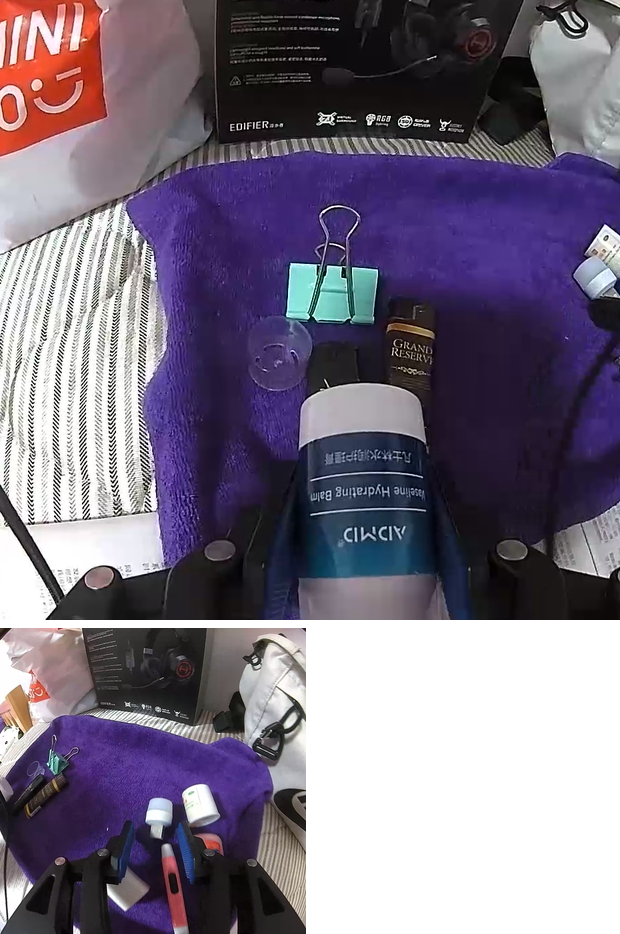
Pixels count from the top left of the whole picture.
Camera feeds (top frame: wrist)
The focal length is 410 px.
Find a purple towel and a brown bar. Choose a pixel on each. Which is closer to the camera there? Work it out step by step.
Purple towel: at (491, 226), depth: about 24.9 cm
Brown bar: at (409, 349), depth: about 18.2 cm
Comparison: 18.2 < 24.9
Closer: brown bar
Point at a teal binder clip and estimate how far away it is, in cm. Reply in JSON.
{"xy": [332, 293], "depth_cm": 18.7}
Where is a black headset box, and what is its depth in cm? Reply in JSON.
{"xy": [371, 19], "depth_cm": 19.6}
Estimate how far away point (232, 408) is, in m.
0.15
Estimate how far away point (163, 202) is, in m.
0.18
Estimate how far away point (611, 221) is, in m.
0.27
